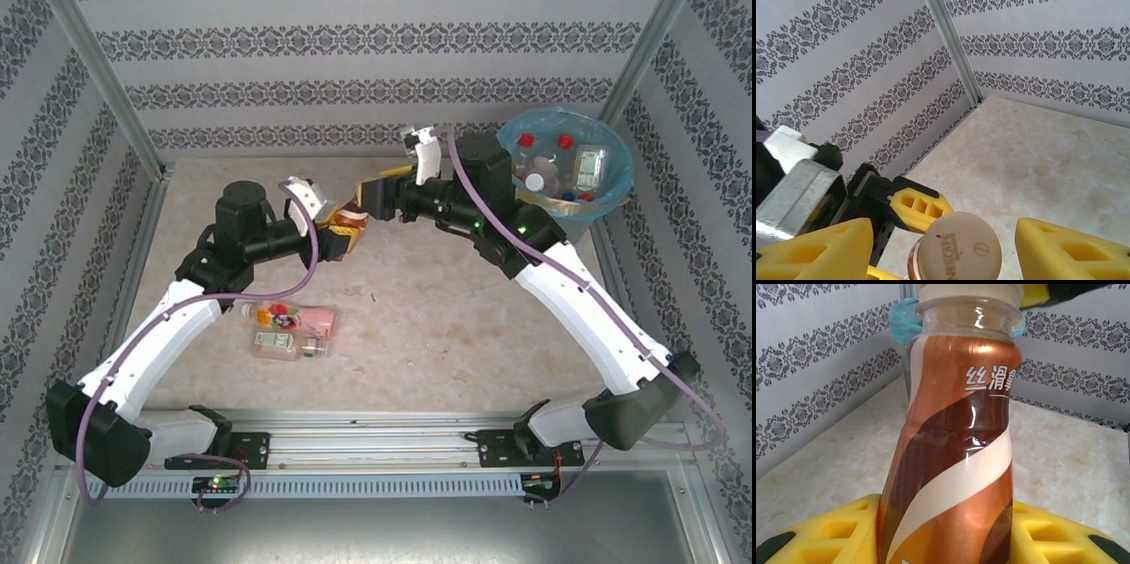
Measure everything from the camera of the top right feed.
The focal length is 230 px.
Input: What is the separation between the fingertips and the cream cap seen at <960, 245>?
Output: 0.009 m
